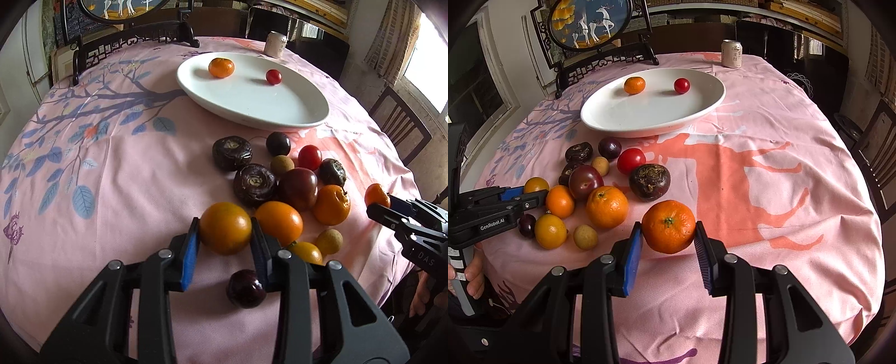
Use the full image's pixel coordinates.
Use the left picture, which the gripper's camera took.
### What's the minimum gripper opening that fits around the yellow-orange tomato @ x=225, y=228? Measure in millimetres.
32 millimetres or so.

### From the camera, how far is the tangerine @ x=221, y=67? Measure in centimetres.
Somewhere near 24.7 centimetres.

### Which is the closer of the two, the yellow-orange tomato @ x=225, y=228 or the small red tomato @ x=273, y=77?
The closer one is the yellow-orange tomato.

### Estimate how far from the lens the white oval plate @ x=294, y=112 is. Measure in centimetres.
24.3 centimetres, roughly.

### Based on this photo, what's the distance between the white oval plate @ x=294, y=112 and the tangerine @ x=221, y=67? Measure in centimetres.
Somewhere around 14.2 centimetres.

